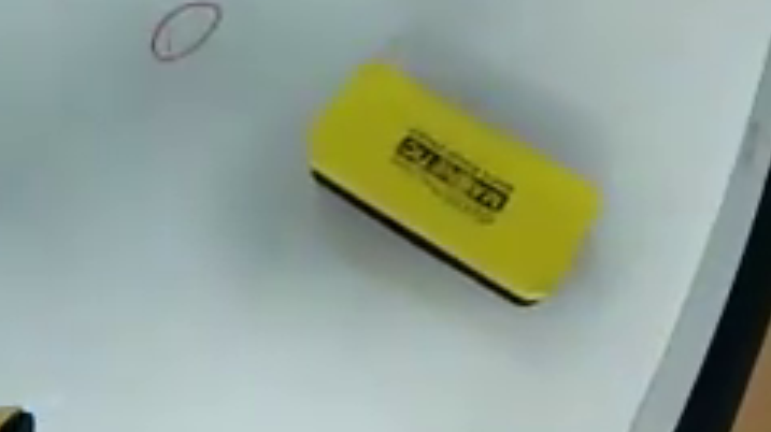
gripper opening for the yellow eraser at 398,149	5 centimetres.
depth to the yellow eraser at 398,149	26 centimetres.
the yellow eraser at 398,149 estimated length	11 centimetres.
